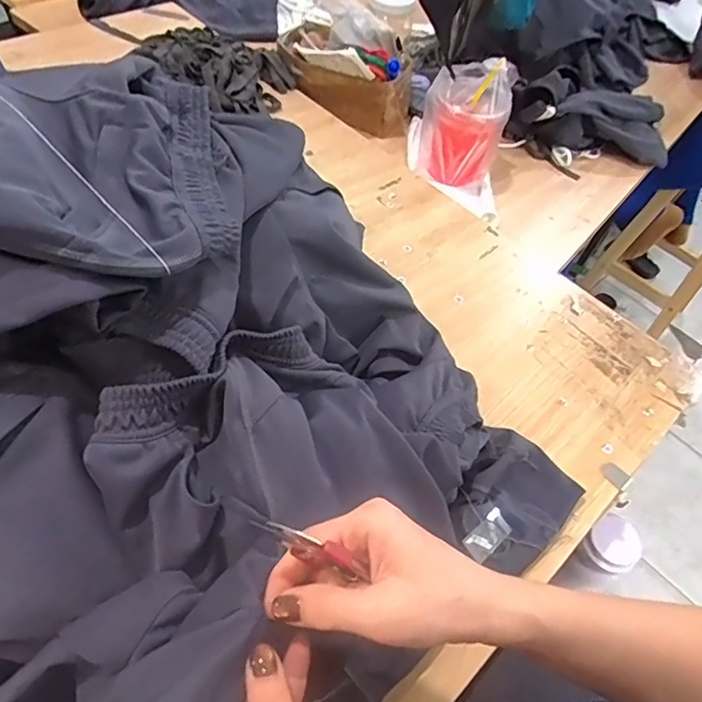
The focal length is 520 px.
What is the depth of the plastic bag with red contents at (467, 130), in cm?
85.2
